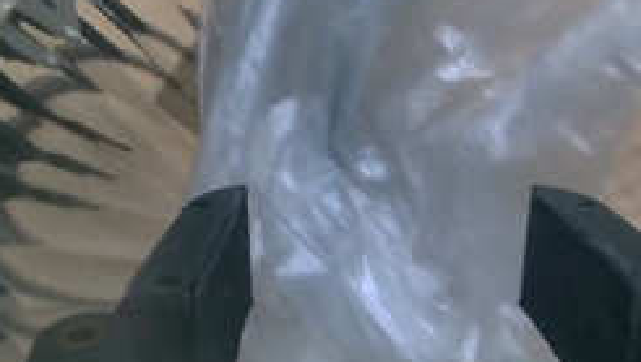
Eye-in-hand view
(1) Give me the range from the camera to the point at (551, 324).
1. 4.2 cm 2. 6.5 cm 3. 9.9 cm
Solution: 3. 9.9 cm
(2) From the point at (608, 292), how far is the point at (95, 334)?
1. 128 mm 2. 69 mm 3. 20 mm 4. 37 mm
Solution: 2. 69 mm
